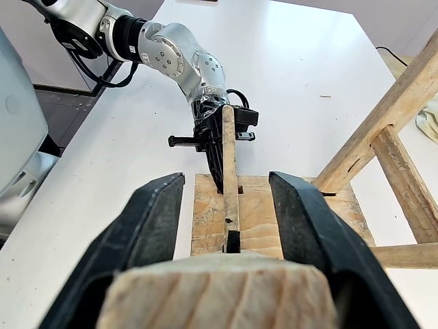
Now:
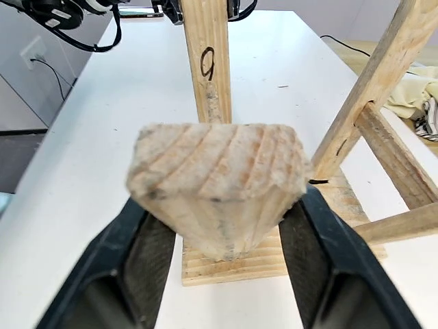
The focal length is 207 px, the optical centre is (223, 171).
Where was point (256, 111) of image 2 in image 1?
[292, 118]
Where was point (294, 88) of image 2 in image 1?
[337, 99]
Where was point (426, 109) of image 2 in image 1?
out of view
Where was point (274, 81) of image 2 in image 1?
[317, 88]
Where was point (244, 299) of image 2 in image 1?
hidden
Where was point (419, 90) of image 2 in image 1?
out of view
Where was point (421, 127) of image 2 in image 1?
out of view
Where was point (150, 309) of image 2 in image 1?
on the gripper
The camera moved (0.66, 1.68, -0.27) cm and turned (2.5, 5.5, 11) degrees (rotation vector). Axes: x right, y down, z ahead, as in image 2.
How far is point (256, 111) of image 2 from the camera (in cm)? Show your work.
Match in image 1: (292, 118)
Lens distortion: small
Corrected for the turn = (292, 118) rotated by (-2.5, -5.5, -11) degrees = (260, 119)
Shift in y = 119 − 111 = 8 px, too small to triangulate
Estimated depth ≈ 43.7 cm
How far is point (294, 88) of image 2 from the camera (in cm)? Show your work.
Match in image 1: (337, 99)
Lens distortion: small
Corrected for the turn = (337, 99) rotated by (-2.5, -5.5, -11) degrees = (297, 94)
Shift in y = 94 − 88 = 6 px, too small to triangulate
Estimated depth ≈ 50.3 cm
